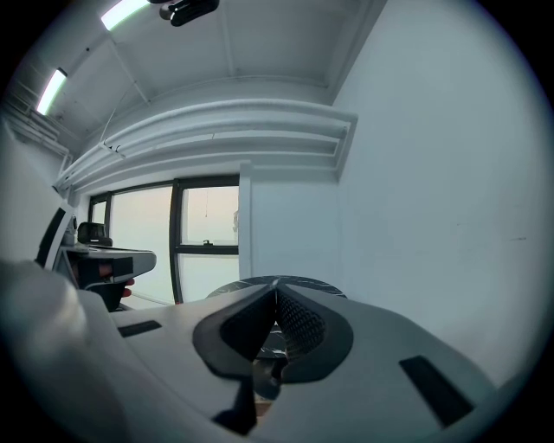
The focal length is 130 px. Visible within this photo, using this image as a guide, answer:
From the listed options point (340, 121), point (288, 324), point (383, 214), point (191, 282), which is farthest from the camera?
point (191, 282)

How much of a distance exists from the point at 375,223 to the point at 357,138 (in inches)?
28.35

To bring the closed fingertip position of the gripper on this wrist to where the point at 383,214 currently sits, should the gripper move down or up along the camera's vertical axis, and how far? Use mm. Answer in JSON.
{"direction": "up", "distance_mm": 90}

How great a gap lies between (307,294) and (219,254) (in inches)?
61.97

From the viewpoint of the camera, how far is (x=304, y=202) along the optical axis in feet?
4.164

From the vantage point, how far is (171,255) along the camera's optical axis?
1329 millimetres

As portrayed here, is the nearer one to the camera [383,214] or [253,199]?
[383,214]

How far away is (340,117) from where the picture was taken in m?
0.850

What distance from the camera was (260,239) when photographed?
3.976 ft

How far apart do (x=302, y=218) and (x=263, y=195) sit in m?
0.444

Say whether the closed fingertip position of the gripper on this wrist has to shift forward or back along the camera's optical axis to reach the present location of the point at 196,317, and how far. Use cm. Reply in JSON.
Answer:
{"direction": "back", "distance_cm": 5.6}

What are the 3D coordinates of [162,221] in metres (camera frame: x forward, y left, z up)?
(1.402, 1.508, -0.030)

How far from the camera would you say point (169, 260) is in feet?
4.356

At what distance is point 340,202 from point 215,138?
4.732ft

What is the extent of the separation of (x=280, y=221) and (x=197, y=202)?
42.72 inches

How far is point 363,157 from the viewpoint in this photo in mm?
862

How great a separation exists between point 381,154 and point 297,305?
3.412 feet

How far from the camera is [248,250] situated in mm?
1162

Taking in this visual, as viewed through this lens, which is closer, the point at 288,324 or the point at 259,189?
the point at 288,324

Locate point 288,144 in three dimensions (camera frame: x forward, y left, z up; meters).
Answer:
(1.290, -0.135, 0.820)

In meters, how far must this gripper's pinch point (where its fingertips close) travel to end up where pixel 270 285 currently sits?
0.006

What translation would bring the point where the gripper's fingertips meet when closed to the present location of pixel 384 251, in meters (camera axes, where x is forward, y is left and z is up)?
(0.587, -0.716, -0.154)

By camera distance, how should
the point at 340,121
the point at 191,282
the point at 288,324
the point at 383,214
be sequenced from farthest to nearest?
the point at 191,282, the point at 340,121, the point at 383,214, the point at 288,324

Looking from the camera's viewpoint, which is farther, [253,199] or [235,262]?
[235,262]

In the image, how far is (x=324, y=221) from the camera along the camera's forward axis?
49.61 inches

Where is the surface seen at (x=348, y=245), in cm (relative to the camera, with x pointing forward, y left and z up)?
(113.1, -68.5, -24.3)

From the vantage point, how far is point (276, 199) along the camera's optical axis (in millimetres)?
1257
